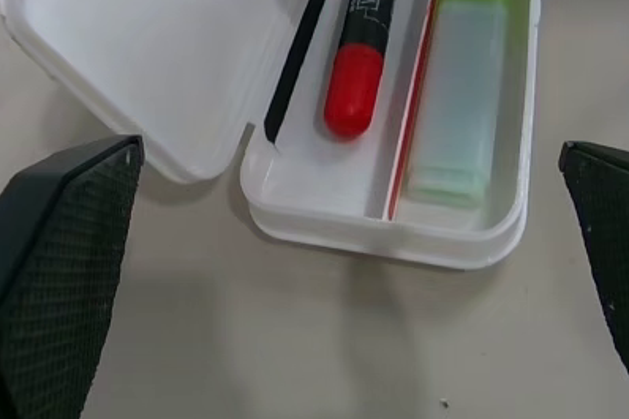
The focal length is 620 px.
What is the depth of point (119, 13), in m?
0.153
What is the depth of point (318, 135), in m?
0.218
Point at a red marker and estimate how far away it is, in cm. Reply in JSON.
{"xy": [353, 87], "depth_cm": 21.2}
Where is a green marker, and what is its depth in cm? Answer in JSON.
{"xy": [459, 111], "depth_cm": 21.1}
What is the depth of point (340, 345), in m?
0.169
